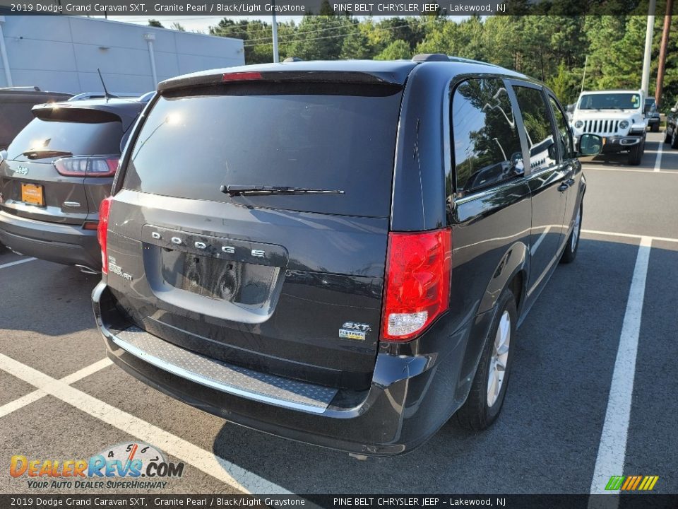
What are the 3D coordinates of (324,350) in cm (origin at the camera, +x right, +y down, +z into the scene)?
(-6, 38, 207)

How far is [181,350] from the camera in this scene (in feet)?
8.03

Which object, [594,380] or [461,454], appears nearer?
[461,454]

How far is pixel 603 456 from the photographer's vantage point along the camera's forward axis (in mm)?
2664

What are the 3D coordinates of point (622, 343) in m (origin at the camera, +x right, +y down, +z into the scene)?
(2.11, 0.67, 3.90)

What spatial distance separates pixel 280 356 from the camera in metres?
2.17

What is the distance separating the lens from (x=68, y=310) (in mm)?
4566

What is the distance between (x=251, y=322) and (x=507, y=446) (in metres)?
1.56

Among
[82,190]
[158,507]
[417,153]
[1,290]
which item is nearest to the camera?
[417,153]

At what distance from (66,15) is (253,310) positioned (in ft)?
83.9

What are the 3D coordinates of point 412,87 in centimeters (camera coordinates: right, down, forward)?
(29, -67, 210)

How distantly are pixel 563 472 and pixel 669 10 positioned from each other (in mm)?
37067

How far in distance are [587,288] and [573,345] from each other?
1.39m

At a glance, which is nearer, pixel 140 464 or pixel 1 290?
pixel 140 464

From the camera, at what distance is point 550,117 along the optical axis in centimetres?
398

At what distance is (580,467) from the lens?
2.59m

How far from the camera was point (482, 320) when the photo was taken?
2.41m

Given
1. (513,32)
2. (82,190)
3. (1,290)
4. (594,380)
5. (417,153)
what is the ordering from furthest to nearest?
(513,32), (1,290), (82,190), (594,380), (417,153)

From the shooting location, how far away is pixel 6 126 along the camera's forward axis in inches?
246

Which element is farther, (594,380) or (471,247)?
(594,380)

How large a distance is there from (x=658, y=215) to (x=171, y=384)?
8.31 meters

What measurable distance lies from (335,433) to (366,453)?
15 cm

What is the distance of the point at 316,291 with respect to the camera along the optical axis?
203cm
